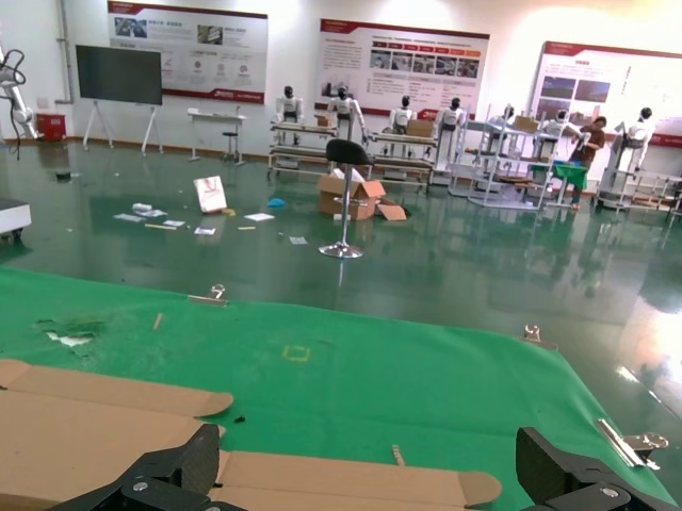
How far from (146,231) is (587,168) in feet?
17.170

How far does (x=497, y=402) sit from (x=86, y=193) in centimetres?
495.2

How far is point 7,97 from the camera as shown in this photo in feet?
8.636

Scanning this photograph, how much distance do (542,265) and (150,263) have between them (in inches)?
130.58

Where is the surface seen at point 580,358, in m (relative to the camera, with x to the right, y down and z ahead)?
(1.362, 0.575, 2.381)

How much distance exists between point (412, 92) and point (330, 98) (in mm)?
1153

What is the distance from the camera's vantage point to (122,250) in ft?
10.220

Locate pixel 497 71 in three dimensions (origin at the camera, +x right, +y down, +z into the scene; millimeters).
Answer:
(2039, -2475, 5494)

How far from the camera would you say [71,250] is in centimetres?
299.3

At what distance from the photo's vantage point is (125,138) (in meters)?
6.324

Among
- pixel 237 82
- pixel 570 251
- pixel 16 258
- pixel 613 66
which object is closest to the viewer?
pixel 16 258

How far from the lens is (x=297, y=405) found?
52.5 centimetres

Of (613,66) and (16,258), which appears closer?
(16,258)

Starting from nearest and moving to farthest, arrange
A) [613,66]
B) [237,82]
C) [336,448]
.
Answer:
[336,448] < [613,66] < [237,82]

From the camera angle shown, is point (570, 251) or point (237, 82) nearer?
point (570, 251)

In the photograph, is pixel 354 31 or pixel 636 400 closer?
pixel 636 400

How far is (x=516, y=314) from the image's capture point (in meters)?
2.856

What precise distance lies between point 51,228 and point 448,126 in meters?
4.779

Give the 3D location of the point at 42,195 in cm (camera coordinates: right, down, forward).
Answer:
(-303.3, -63.5, 415.8)

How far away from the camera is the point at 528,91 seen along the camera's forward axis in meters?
5.506

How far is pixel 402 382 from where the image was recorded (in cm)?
59.1

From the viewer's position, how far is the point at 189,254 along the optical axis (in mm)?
3189

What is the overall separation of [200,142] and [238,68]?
1208 millimetres
